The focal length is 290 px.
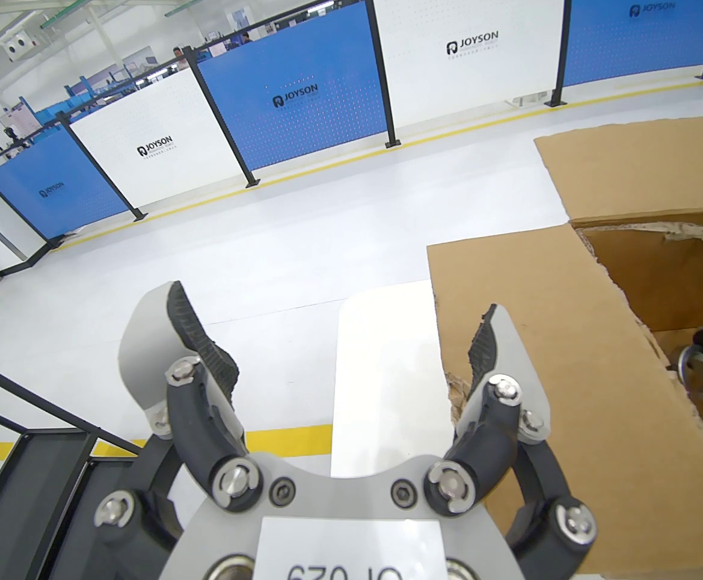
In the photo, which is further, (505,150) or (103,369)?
(505,150)

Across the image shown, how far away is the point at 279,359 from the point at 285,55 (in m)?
2.344

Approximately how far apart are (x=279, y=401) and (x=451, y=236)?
1.176m

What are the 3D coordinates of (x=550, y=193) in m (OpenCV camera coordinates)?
(1.100, -0.534, 1.589)

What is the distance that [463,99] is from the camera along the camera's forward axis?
2443 mm

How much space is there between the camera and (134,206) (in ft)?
9.930

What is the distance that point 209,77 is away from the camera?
2.263 metres

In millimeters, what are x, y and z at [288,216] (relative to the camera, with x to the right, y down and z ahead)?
(-476, -556, 2177)

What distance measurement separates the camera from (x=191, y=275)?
1.943 meters

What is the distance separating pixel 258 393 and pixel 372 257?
0.895 metres

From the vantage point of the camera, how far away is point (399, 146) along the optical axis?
102.56 inches

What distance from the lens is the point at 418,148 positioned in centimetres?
247.2

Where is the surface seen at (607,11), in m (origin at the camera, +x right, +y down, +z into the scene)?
(1.939, -2.102, 1.956)

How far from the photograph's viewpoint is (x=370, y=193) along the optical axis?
6.967 ft

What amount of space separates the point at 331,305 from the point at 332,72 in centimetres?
202.2

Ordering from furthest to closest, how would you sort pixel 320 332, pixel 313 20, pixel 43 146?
1. pixel 43 146
2. pixel 313 20
3. pixel 320 332

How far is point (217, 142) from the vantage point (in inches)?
103.25

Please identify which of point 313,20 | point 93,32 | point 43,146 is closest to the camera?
point 313,20

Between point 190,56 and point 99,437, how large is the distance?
273.9 cm

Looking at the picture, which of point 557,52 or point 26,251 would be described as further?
point 26,251

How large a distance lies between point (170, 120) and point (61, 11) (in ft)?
9.636

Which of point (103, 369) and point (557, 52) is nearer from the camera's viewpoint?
point (103, 369)

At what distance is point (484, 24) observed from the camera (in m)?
2.068
